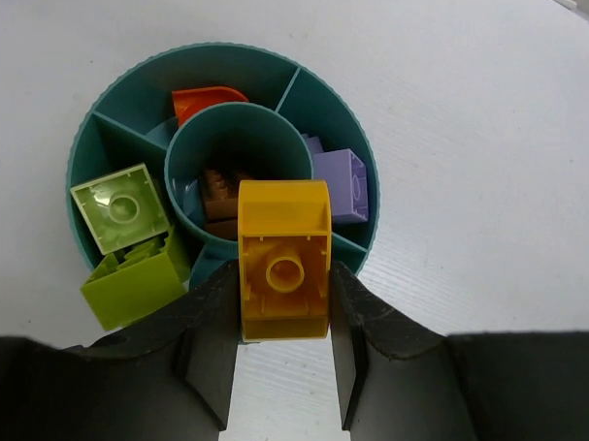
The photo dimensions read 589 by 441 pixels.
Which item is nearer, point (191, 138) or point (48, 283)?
point (191, 138)

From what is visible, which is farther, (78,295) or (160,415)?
(78,295)

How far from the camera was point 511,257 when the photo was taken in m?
0.328

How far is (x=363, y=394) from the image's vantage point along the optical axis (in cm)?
7.5

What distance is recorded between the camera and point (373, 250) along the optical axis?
0.973 ft

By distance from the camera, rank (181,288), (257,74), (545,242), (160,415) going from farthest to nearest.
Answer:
(545,242)
(257,74)
(181,288)
(160,415)

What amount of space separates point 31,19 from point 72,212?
18.8 centimetres

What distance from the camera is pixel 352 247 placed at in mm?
191

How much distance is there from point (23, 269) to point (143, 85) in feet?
0.470

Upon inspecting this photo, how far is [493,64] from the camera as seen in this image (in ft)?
1.172

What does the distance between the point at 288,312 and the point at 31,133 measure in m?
0.224

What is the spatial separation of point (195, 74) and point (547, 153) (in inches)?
13.02

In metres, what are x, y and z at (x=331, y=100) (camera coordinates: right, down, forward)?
(0.020, -0.065, 0.206)

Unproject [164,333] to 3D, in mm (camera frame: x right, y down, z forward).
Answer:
(-27, 24, 78)

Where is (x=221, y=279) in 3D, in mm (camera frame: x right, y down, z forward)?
(-23, 19, 119)

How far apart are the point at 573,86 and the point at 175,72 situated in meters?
0.393

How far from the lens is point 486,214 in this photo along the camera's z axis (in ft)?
1.077

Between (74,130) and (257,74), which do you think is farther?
(74,130)

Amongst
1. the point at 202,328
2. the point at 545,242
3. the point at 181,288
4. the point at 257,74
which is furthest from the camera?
the point at 545,242

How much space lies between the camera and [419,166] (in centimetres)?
31.9

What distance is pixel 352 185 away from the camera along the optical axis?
0.181 meters

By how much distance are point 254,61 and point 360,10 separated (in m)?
0.179

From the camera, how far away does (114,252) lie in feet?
0.550
